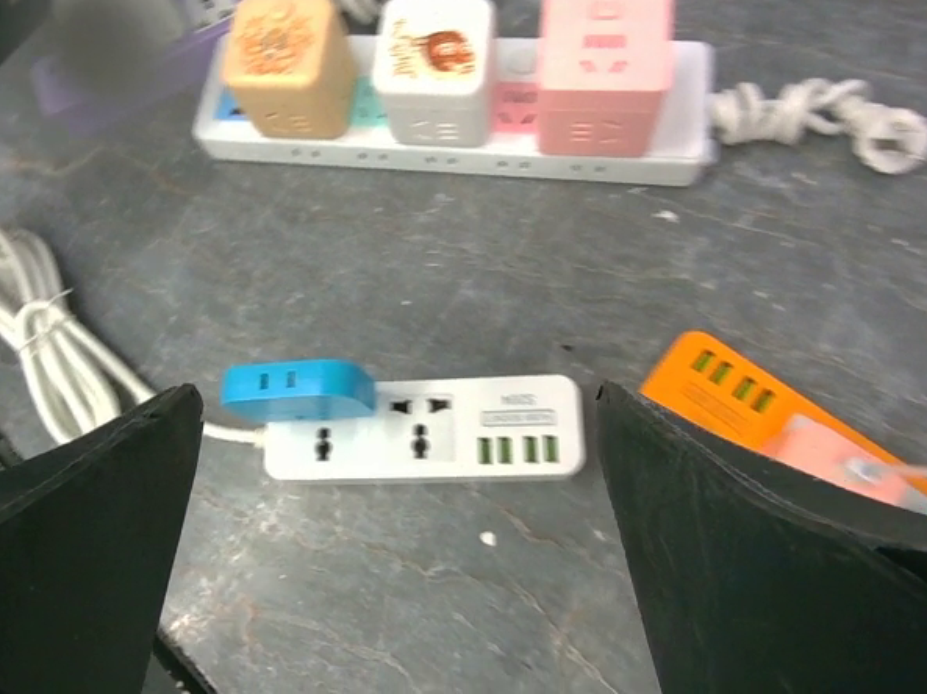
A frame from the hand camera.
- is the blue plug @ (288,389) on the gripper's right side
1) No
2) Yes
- 1)
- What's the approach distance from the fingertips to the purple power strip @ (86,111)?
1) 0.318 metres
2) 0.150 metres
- 1)
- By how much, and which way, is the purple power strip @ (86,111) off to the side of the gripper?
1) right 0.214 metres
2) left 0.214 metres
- 2)
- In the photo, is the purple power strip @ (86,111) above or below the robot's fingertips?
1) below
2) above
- 2)
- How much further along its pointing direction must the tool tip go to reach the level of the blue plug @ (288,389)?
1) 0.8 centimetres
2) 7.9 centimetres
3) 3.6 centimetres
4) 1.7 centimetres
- 2)
